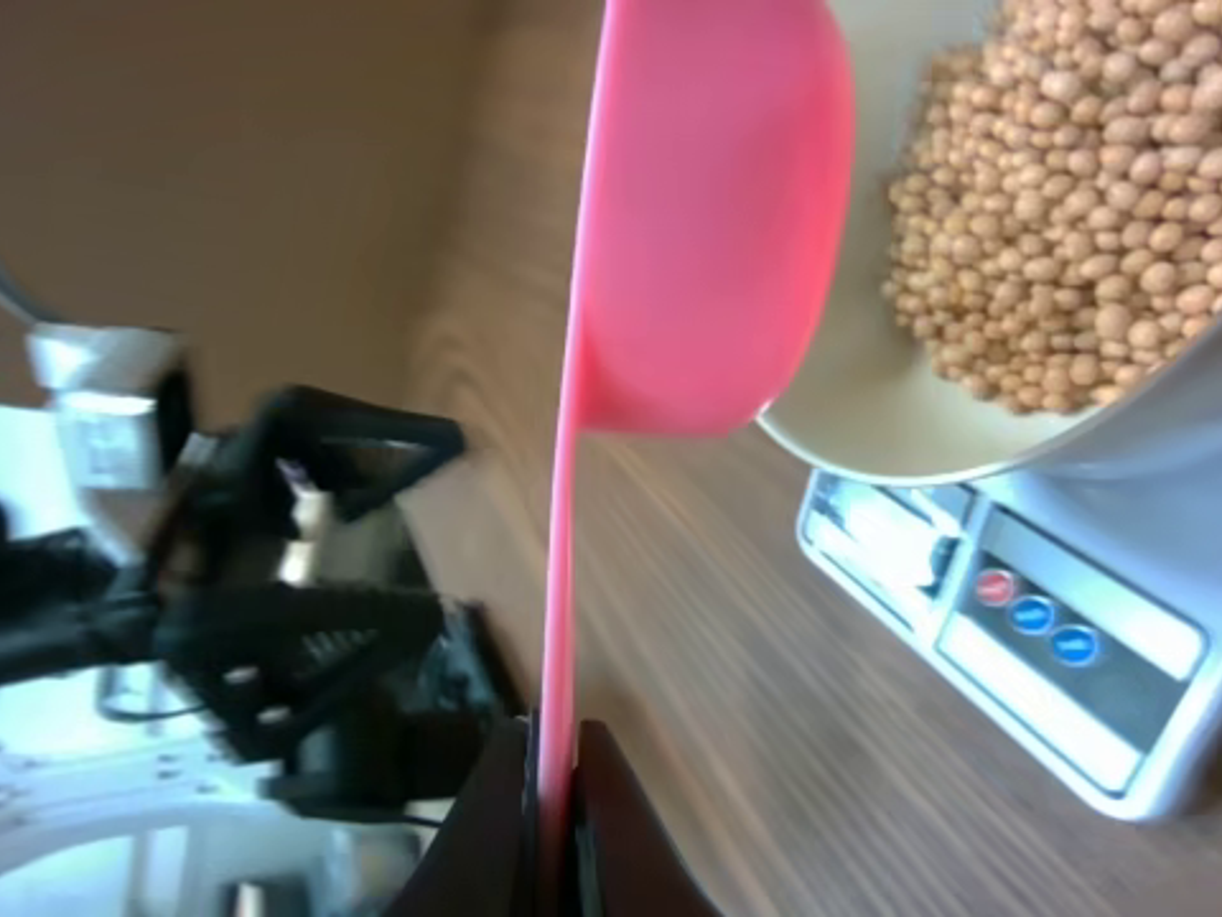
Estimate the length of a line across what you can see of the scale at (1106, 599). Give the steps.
Physical size ~ 8.8 cm
Opposite edges: (1090, 479), (1142, 819)
Apparent size = sqrt((1142 - 1090)**2 + (819 - 479)**2) = 344 px
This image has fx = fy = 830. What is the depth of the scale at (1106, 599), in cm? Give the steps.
Distance from the camera = focal length * physical size / apparent size = 830 * 8.8 / 344 = 21.2 cm
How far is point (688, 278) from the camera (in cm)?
11.0
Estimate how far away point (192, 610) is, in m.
0.246
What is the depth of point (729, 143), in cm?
10.8
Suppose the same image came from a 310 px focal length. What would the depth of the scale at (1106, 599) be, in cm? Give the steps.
Distance from the camera = focal length * physical size / apparent size = 310 * 8.8 / 344 = 7.9 cm
